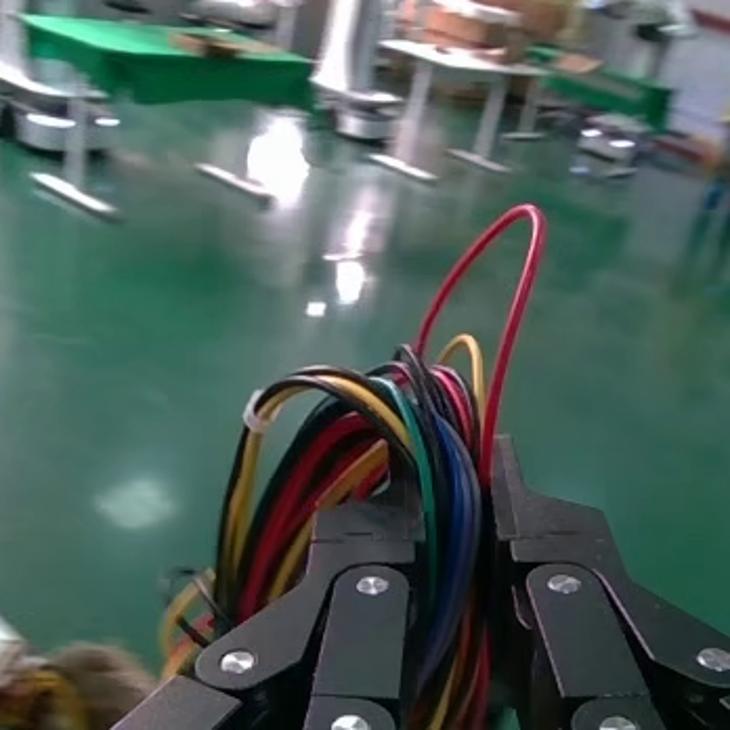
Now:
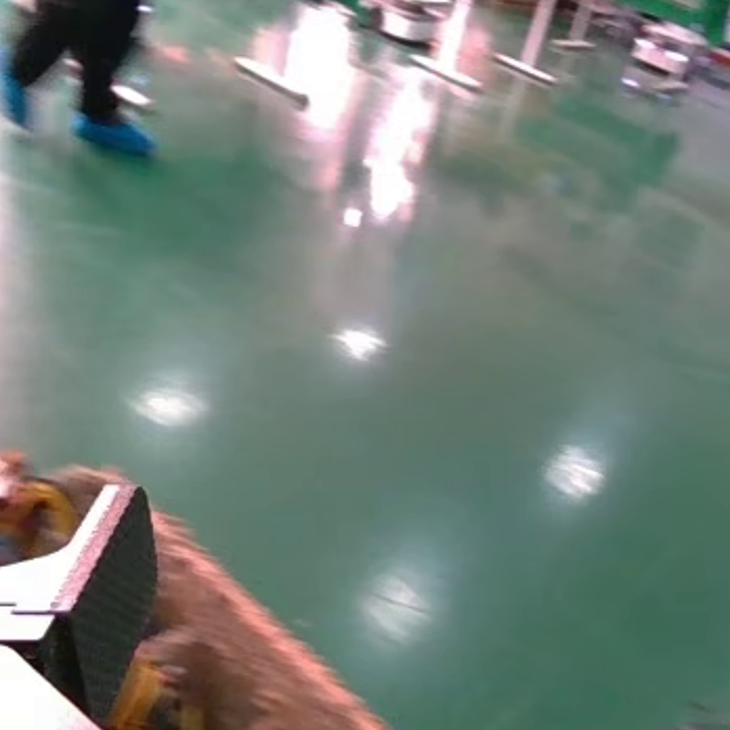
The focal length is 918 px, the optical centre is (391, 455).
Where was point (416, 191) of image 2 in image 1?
[377, 283]
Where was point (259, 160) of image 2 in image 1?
[221, 261]
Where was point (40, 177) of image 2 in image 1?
[6, 289]
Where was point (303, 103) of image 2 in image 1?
[264, 204]
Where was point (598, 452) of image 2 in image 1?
hidden
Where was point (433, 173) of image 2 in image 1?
[393, 264]
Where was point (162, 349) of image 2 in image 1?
[132, 454]
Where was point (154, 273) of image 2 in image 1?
[124, 380]
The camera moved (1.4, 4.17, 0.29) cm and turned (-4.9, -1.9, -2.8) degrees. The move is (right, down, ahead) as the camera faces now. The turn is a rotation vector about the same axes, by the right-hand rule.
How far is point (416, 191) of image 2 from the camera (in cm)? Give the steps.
In image 1: (377, 283)
Lens distortion: small
With the camera's turn undone = (377, 283) rotated by (4.9, 1.9, 2.8) degrees = (418, 200)
Parallax in y = 200 - 191 = 9 px, too small to triangulate
Depth by eye ~ 318.7 cm
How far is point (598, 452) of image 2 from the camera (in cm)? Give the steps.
In image 1: hidden, so can't triangulate
Depth by eye ~ 215.6 cm
